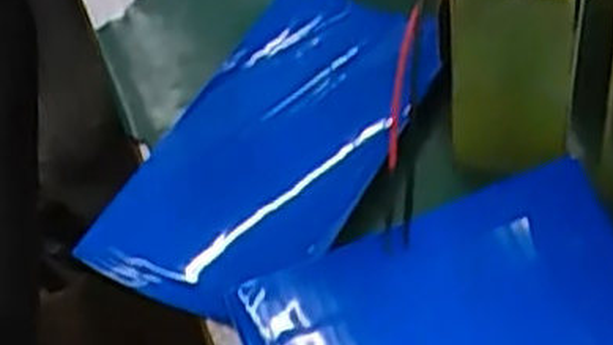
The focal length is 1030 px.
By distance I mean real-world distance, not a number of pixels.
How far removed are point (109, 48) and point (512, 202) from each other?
1.241 feet

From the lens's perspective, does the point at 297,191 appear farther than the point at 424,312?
Yes

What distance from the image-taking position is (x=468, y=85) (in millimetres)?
612

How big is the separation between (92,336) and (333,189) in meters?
0.515

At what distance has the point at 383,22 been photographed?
0.731 m

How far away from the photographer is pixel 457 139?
0.650 m

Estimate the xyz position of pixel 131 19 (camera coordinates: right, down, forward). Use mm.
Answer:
(-136, -119, 805)

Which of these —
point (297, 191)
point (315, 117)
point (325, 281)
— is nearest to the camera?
point (325, 281)

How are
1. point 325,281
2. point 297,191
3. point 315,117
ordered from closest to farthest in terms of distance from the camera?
point 325,281, point 297,191, point 315,117

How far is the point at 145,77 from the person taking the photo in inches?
30.49

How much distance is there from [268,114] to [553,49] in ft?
0.687

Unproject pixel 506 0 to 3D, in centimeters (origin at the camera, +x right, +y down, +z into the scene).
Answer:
(11.1, -9.5, 56.1)

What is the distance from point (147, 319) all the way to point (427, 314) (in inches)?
22.28

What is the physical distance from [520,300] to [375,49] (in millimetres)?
236

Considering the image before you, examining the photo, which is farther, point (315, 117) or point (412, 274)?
point (315, 117)

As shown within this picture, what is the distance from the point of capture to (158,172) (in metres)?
0.670

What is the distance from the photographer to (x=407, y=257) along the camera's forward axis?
0.573m

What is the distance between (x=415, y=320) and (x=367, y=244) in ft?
0.165

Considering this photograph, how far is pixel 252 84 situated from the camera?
0.695 m

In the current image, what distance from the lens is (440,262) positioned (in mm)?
578

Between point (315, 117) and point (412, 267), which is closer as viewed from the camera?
point (412, 267)

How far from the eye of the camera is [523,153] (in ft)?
2.094

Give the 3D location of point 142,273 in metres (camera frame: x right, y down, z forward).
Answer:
(-0.097, 0.059, 0.612)
